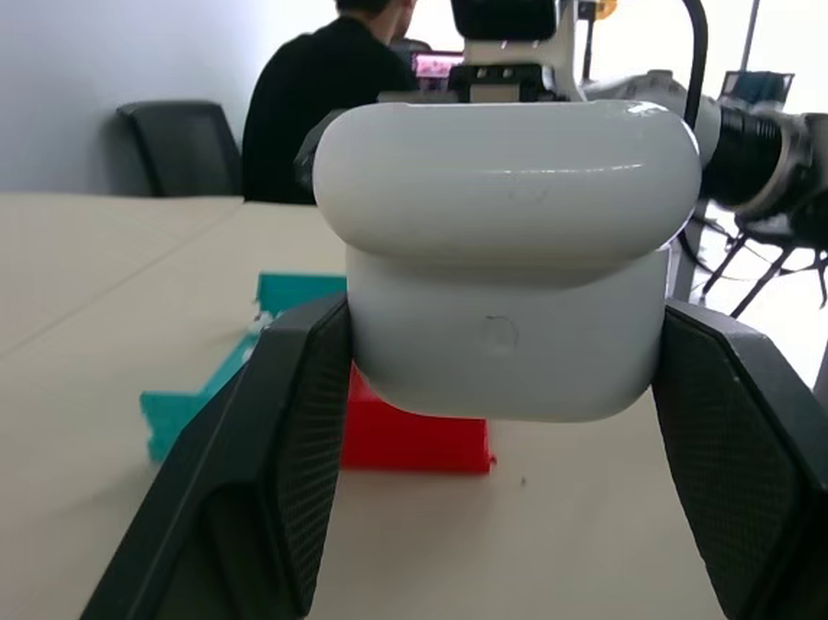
how wide the white case at (x=505, y=260) is? Answer in inches. Just the number.
Answer:
1.9
